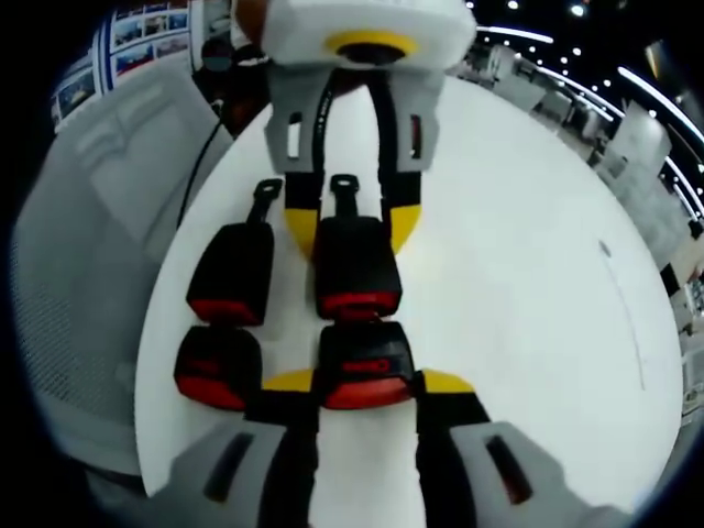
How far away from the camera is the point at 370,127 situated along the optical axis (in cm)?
32.6

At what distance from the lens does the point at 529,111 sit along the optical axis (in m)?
0.883

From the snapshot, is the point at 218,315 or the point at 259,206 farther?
the point at 259,206

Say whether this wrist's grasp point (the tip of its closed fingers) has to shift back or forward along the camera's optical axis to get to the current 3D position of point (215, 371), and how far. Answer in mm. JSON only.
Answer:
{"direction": "back", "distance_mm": 29}

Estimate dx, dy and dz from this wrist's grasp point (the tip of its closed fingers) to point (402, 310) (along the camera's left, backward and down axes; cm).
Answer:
(-2.6, -3.4, -3.4)

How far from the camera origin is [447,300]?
0.166 m

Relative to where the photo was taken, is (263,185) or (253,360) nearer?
(253,360)

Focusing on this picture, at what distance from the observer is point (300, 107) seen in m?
0.096

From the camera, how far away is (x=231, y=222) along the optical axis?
0.629 feet

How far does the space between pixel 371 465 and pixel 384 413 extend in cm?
3.6

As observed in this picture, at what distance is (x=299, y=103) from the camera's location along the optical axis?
9.5 centimetres

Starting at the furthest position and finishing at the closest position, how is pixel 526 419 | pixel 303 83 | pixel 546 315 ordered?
pixel 546 315, pixel 526 419, pixel 303 83

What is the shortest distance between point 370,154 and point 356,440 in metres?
0.295

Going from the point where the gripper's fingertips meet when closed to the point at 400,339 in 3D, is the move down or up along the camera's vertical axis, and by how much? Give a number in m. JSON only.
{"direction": "up", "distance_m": 0.024}

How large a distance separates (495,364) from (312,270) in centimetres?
15.4

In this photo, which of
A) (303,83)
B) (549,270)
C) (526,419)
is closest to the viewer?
(303,83)

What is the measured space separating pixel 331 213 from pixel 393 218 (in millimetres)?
75

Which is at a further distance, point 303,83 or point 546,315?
point 546,315

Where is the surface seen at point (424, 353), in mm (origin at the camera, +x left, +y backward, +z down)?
(-43, -144, 55)

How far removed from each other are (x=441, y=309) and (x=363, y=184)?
5.89 inches

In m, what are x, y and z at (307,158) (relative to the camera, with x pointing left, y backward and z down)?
(0.029, -0.117, -0.062)

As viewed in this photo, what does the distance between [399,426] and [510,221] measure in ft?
0.794

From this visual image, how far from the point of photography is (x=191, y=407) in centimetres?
10.6

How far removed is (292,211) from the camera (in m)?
0.138

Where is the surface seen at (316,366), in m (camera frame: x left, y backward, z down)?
(0.027, -0.134, 0.059)

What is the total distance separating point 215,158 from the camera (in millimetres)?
257

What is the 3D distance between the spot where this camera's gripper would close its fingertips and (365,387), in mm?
17
